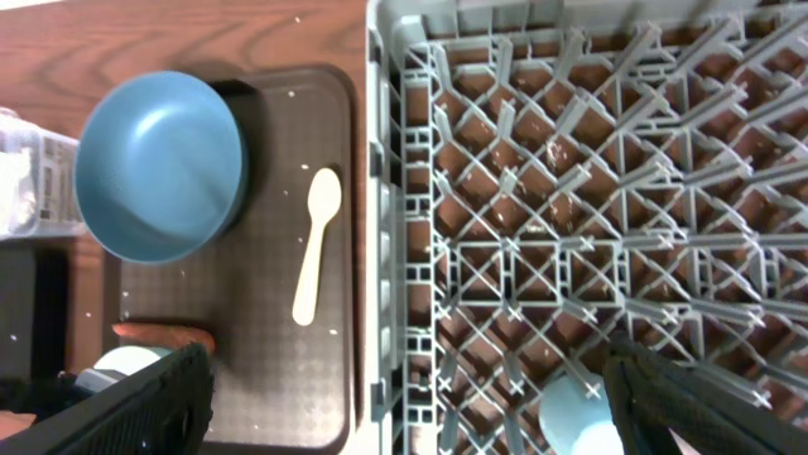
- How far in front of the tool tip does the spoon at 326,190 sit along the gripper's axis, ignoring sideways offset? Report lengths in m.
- 0.328 meters.
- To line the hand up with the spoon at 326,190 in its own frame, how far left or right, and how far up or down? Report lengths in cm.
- 7.8 centimeters left / 7.2 centimeters down.
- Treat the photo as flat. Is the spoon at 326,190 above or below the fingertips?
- Above.
